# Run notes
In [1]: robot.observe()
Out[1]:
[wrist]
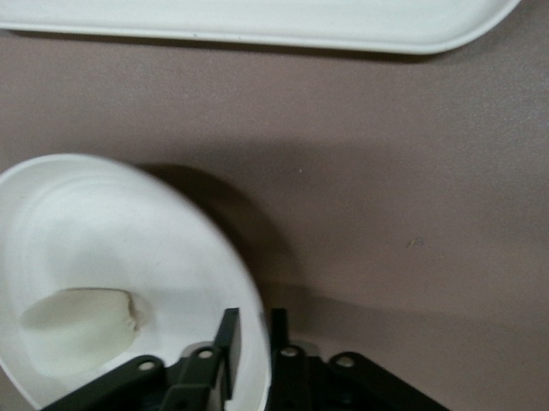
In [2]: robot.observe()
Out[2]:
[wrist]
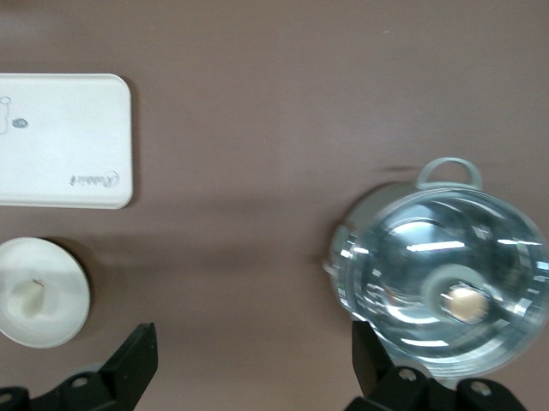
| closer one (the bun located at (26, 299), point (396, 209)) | point (396, 209) |
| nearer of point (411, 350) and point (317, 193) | point (411, 350) |
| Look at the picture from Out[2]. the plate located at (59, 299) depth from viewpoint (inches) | 23.1 |
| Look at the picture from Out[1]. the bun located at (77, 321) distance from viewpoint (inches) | 7.0 |
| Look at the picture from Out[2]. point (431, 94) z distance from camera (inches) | 19.7 |
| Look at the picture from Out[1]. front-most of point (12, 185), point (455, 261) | point (455, 261) |
